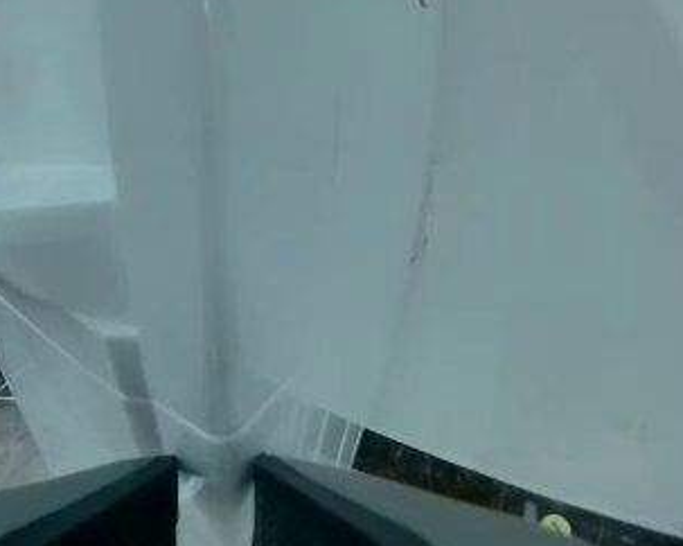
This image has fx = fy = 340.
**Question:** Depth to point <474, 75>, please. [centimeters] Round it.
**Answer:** 27 centimeters

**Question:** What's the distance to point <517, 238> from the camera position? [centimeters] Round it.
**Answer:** 31 centimeters

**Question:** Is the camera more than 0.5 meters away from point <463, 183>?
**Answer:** Nope

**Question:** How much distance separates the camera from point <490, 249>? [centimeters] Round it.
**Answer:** 32 centimeters

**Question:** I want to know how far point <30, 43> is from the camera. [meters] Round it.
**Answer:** 0.09 meters

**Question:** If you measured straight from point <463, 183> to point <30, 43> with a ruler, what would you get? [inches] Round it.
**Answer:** 13 inches

